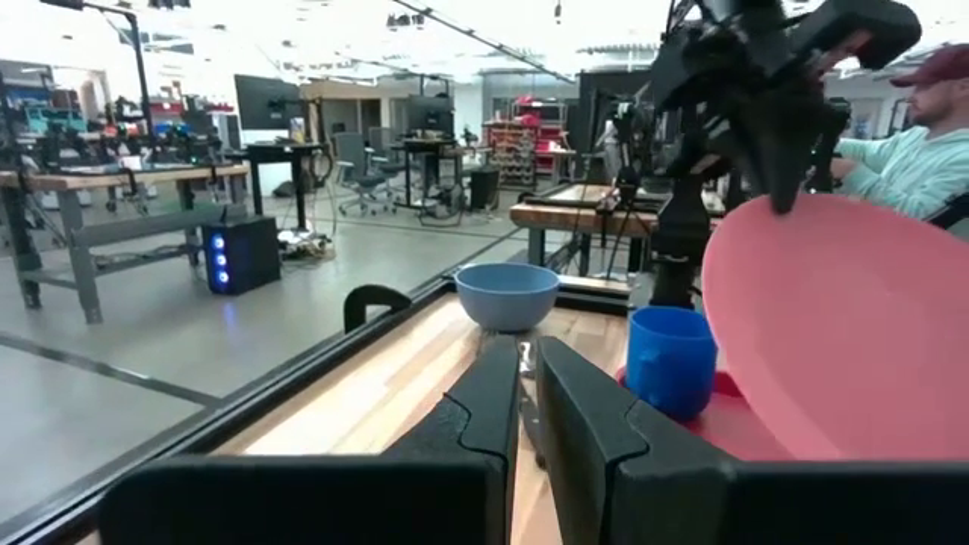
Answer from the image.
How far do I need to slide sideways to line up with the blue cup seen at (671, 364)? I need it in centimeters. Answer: right 15.9
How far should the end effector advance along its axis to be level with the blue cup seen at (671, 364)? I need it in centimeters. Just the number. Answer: 30.4
